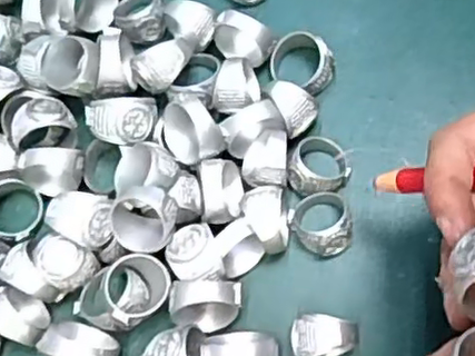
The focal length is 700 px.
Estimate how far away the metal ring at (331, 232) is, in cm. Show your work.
Edges: (321, 192), (321, 258)
Physical size ≈ 2.7 cm
Size in the image = 258 - 192 = 66 px
Depth = focal length * physical size / size in the image = 700 * 2.7 / 66 = 28.6 cm
